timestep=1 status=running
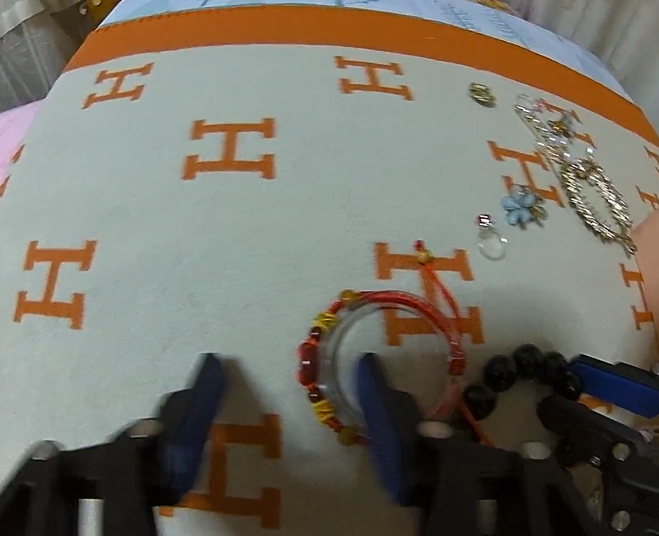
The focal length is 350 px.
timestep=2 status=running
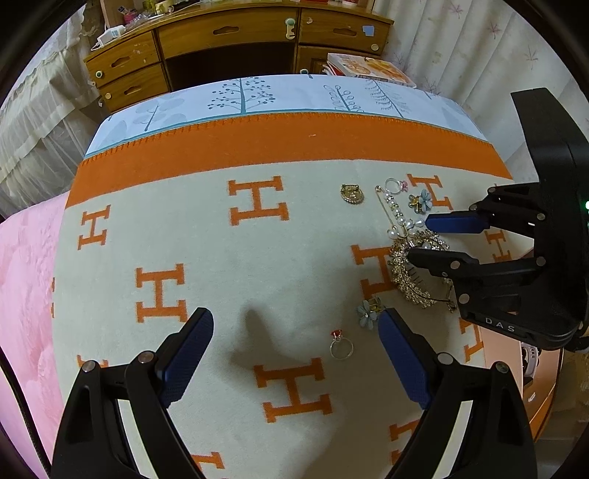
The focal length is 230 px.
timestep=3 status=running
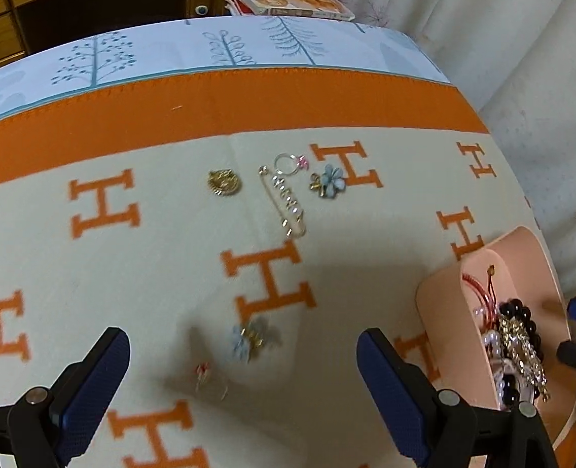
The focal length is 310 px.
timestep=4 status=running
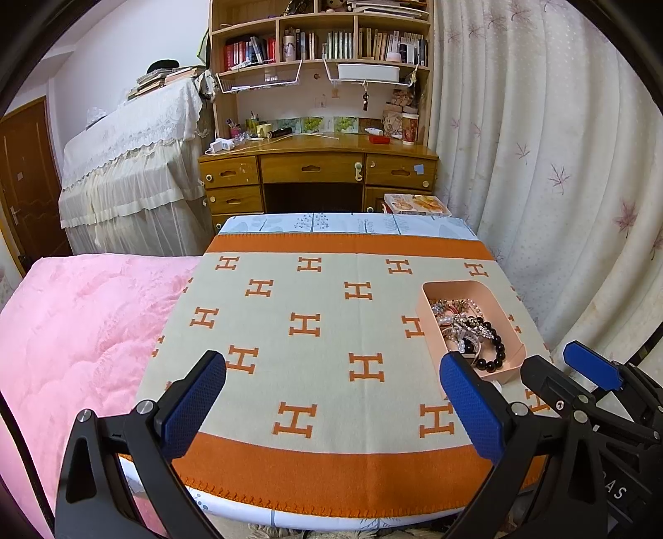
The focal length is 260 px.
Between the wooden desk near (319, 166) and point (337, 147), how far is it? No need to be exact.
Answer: Approx. 12 cm.
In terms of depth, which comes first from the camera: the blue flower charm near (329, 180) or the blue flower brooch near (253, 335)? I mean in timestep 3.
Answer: The blue flower brooch.
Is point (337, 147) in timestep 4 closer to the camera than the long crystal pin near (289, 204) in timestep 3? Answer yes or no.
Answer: No.
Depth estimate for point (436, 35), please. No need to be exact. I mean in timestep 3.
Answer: Approx. 43 cm.
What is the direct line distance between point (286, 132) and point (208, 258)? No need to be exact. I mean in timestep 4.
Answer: Approx. 121 cm.
